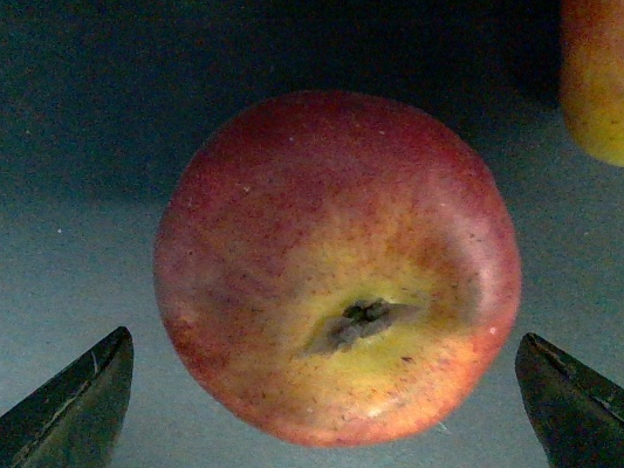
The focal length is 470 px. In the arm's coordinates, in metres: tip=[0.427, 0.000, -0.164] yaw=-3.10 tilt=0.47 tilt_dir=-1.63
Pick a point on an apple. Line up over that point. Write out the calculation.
Apple: at (338, 268)
Where the gripper would land: (322, 347)
Error right in the picture ≈ 0.000 m
Error up in the picture ≈ 0.019 m
Picture right, in the arm's axes = (cos(yaw), sin(yaw)) = (cos(-3.10), sin(-3.10)) = (-0.999, -0.042)
Picture up, in the arm's axes = (-sin(yaw), cos(yaw)) = (0.042, -0.999)
Move = error right × picture right + error up × picture up = 0.000 × (-0.999, -0.042) + 0.019 × (0.042, -0.999) = (0.001, -0.019) m
Goal = tip + move = (0.427, 0.000) + (0.001, -0.019) = (0.428, -0.019) m
Length of the move = √(0.001² + (-0.019)²) = 0.019 m
Lined up already (within 0.02 m)? 0.019 < 0.02, so yes
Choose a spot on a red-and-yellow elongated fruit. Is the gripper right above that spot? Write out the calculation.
Red-and-yellow elongated fruit: at (611, 62)
Where the gripper would land: (322, 347)
Error right in the picture ≈ 0.064 m
Error up in the picture ≈ 0.062 m
Picture right, in the arm's axes = (cos(yaw), sin(yaw)) = (cos(-3.10), sin(-3.10)) = (-0.999, -0.042)
Picture up, in the arm's axes = (-sin(yaw), cos(yaw)) = (0.042, -0.999)
Move = error right × picture right + error up × picture up = 0.064 × (-0.999, -0.042) + 0.062 × (0.042, -0.999) = (-0.061, -0.065) m
Goal = tip + move = (0.427, 0.000) + (-0.061, -0.065) = (0.366, -0.065) m
Length of the move = √((-0.061)² + (-0.065)²) = 0.089 m
Lined up (within 0.02 m)? 0.089 ≥ 0.02, so no
